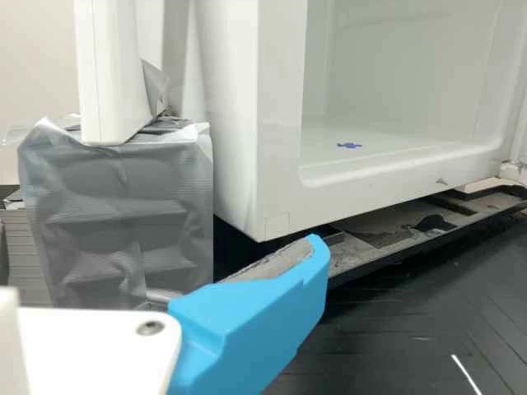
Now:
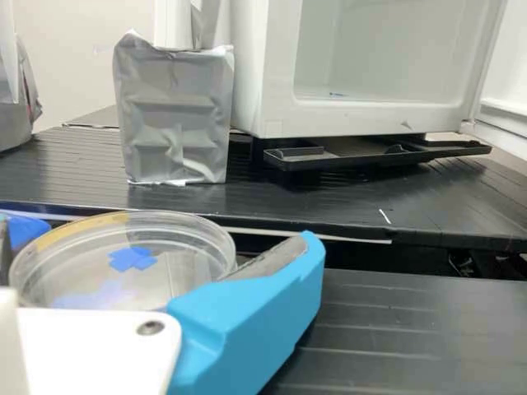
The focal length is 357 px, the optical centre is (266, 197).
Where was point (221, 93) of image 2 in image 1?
[196, 193]
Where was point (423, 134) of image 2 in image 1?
[461, 187]
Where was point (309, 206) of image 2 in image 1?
[345, 359]
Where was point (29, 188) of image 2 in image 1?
out of view
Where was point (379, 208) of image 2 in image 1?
[450, 350]
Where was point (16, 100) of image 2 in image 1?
out of view
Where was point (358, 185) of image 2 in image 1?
[401, 290]
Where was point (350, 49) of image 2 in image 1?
[347, 76]
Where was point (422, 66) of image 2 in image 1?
[442, 96]
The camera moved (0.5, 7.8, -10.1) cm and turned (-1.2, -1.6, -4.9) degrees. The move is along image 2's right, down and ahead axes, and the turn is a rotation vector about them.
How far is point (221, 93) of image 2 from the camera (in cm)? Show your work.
In image 1: (196, 193)
Lens distortion: small
With the camera's turn undone = (196, 193) rotated by (1.2, 1.6, 4.9) degrees = (207, 180)
Disparity in y = 180 - 93 = 87 px
Pixels from centre = 180 - 197 = -17 px
Depth = (focal length * move down - pixels from centre * move ahead) / disparity = (357 * 7.8 - (-17) * (-10.1)) / 87 = (2784.6 - 171.7) / 87 = 2612.9 / 87 = 30.0 cm
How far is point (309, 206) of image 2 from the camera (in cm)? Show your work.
In image 1: (345, 359)
Lens distortion: small
With the camera's turn undone = (345, 359) rotated by (1.2, 1.6, 4.9) degrees = (341, 358)
Disparity in y = 358 - 206 = 152 px
Pixels from centre = 358 - 197 = 161 px
Depth = (focal length * move down - pixels from centre * move ahead) / disparity = (357 * 7.8 - 161 * (-10.1)) / 152 = (2784.6 - (-1626.1)) / 152 = 4410.7 / 152 = 29.0 cm
